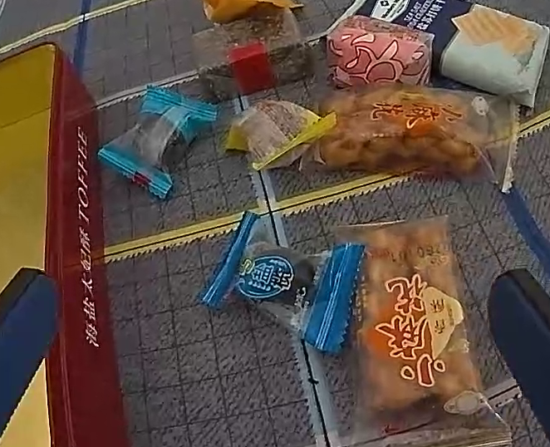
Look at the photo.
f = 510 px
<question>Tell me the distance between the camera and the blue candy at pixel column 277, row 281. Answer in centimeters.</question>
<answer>19.2 cm</answer>
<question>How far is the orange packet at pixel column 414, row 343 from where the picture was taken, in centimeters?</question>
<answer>17.1 cm</answer>
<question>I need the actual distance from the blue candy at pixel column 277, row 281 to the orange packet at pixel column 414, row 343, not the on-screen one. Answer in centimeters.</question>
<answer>5.6 cm</answer>
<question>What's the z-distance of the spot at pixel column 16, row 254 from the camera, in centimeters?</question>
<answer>25.0 cm</answer>
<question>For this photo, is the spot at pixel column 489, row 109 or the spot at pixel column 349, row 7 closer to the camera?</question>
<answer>the spot at pixel column 489, row 109</answer>
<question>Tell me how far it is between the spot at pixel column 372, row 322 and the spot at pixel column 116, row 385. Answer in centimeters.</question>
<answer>10.6 cm</answer>
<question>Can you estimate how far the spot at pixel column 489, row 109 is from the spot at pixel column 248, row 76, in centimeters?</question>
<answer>12.7 cm</answer>
